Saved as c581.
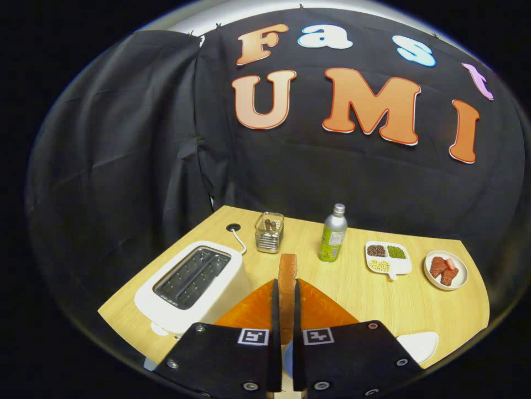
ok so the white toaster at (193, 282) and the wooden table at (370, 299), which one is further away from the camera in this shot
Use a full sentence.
Depth comparison of the white toaster at (193, 282) and the wooden table at (370, 299): the farther is the wooden table.

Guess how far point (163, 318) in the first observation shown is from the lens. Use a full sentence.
Point (163, 318) in the first observation shown appears at a camera distance of 15.6 cm.

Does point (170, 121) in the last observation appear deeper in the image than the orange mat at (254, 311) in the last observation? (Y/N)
Y

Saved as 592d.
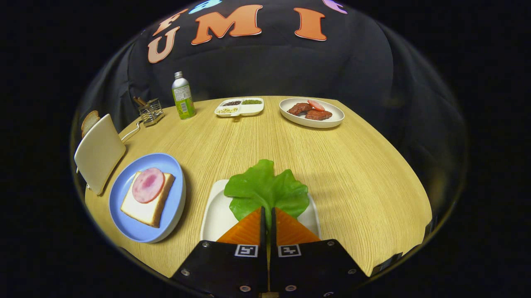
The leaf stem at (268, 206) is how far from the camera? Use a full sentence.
Looking through the camera, the leaf stem at (268, 206) is about 14.0 cm away.

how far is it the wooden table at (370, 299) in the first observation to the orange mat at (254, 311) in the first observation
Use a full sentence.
A string stretched from the wooden table at (370, 299) in the first observation to the orange mat at (254, 311) in the first observation would measure 40.2 cm.

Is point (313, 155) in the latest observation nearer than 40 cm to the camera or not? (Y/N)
Y

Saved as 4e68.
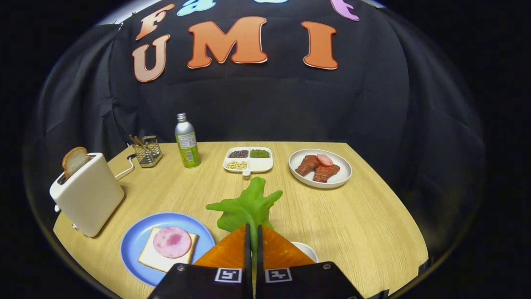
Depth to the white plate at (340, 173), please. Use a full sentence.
The distance between the lens and the white plate at (340, 173) is 45.0 cm.

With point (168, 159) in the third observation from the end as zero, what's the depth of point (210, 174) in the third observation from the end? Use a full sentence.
Along the viewing axis, point (210, 174) in the third observation from the end lies beyond point (168, 159) in the third observation from the end by 21.1 cm.

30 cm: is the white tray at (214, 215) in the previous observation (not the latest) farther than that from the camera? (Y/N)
N

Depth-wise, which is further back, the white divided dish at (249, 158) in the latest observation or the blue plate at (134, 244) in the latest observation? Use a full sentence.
Between the blue plate at (134, 244) in the latest observation and the white divided dish at (249, 158) in the latest observation, the one that lies farther from the camera is the white divided dish.

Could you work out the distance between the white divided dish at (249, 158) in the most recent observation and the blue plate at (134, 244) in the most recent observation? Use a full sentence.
A string stretched from the white divided dish at (249, 158) in the most recent observation to the blue plate at (134, 244) in the most recent observation would measure 43.7 cm.

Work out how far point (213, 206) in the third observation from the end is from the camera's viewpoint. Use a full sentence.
The camera is separated from point (213, 206) in the third observation from the end by 111.7 cm.

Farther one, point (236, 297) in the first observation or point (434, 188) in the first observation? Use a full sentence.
Of point (236, 297) in the first observation and point (434, 188) in the first observation, the more remote from the camera is point (434, 188) in the first observation.

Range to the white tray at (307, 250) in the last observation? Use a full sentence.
From where the picture was taken, the white tray at (307, 250) in the last observation is about 21.3 cm away.

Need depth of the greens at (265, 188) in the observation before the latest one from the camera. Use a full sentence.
The picture puts the greens at (265, 188) in the observation before the latest one at a depth of 16.2 cm.

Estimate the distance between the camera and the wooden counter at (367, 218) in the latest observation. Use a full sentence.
The depth of the wooden counter at (367, 218) in the latest observation is 28.3 cm.

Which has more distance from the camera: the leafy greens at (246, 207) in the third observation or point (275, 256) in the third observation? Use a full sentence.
Of point (275, 256) in the third observation and the leafy greens at (246, 207) in the third observation, the more remote from the camera is the leafy greens at (246, 207) in the third observation.

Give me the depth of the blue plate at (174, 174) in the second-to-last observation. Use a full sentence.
Relative to the camera, the blue plate at (174, 174) in the second-to-last observation sits at a depth of 18.7 cm.

